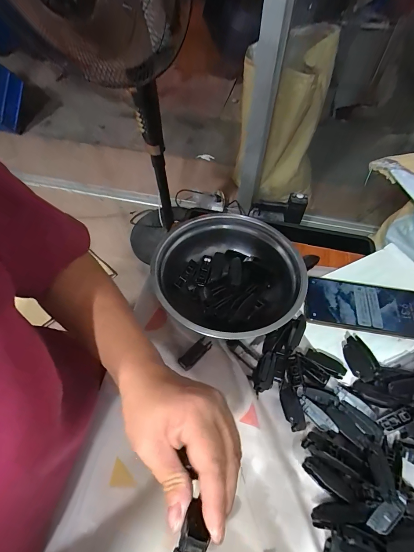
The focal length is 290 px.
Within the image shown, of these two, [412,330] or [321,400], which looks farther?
[412,330]

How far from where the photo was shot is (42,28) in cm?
59.4

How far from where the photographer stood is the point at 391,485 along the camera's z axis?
275 mm

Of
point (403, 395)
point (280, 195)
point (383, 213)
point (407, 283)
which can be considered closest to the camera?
point (403, 395)

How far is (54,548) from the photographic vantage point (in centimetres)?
25.7

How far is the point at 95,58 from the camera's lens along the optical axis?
0.60 meters

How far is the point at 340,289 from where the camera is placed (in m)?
0.42

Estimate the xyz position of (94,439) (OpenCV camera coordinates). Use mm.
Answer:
(-120, 174, 311)

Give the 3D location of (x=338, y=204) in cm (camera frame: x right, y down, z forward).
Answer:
(59.8, -32.5, 132.2)

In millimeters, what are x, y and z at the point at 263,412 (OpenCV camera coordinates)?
(66, 158, 338)

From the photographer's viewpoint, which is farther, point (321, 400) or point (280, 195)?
point (280, 195)

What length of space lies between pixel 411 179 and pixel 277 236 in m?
0.75

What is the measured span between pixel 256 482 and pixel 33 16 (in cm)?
87.0

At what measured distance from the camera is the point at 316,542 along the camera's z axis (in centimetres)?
27.4

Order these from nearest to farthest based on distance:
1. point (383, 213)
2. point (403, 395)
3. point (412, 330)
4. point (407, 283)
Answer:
1. point (403, 395)
2. point (412, 330)
3. point (407, 283)
4. point (383, 213)

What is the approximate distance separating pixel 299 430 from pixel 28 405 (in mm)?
272

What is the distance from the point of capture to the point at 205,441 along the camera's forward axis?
189 millimetres

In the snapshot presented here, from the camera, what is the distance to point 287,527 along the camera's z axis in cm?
28.0

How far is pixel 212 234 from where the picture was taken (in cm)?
45.8

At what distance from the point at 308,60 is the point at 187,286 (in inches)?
36.65

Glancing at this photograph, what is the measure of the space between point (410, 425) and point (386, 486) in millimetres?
79

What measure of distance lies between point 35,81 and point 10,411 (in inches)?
97.54
